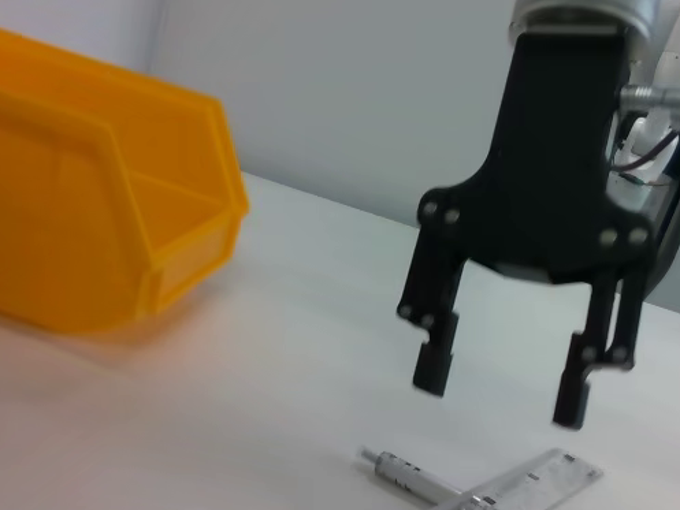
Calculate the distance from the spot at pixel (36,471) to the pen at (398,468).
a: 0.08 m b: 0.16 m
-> b
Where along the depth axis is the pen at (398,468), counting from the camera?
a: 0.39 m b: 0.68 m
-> a
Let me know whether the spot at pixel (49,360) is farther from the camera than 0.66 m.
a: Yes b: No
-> b
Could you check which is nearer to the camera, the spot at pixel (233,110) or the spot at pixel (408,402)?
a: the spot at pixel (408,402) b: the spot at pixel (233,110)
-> a
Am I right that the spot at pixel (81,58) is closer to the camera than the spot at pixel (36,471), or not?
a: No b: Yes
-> a
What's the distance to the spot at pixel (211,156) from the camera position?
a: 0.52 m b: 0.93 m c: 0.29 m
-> a
